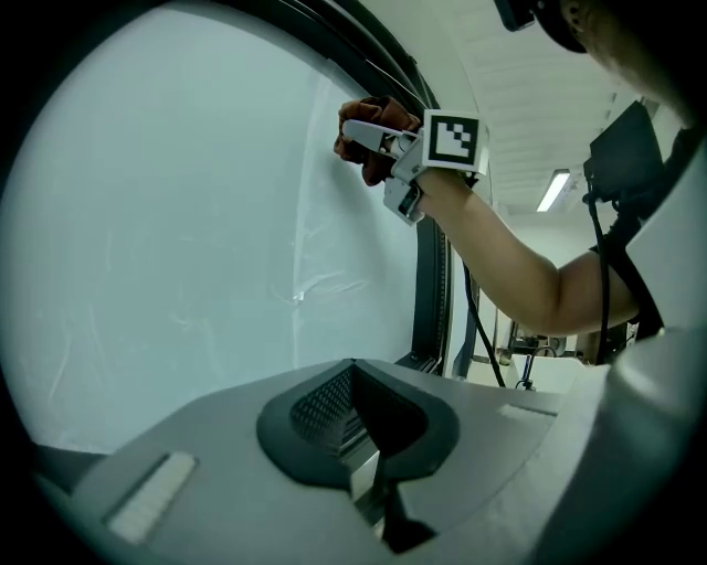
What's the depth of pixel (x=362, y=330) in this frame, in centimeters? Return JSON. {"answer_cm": 31.2}
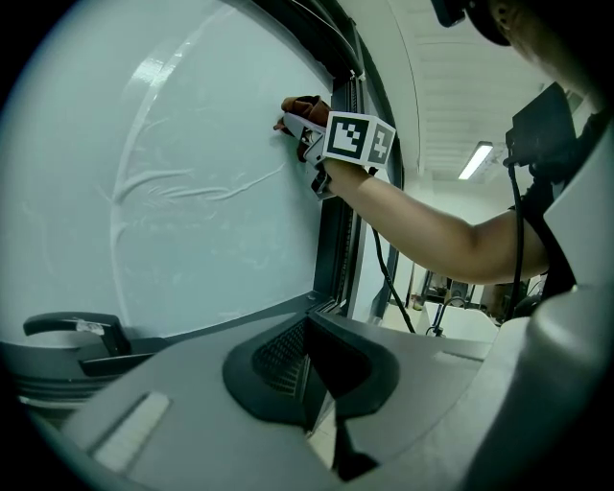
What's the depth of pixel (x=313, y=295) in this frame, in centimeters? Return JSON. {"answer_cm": 36.5}
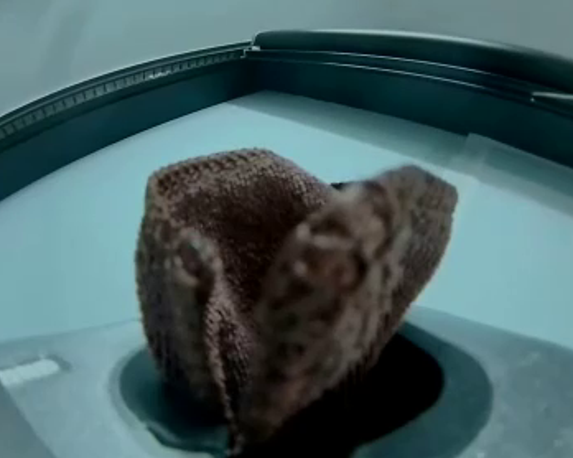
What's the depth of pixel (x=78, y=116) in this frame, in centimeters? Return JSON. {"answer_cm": 27.7}
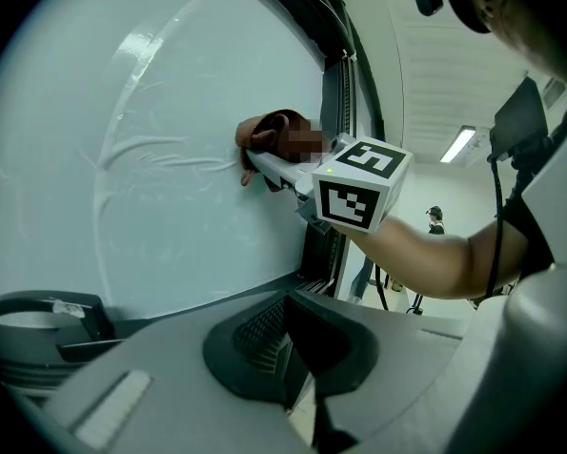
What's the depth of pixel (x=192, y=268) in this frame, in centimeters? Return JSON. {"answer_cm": 17.3}
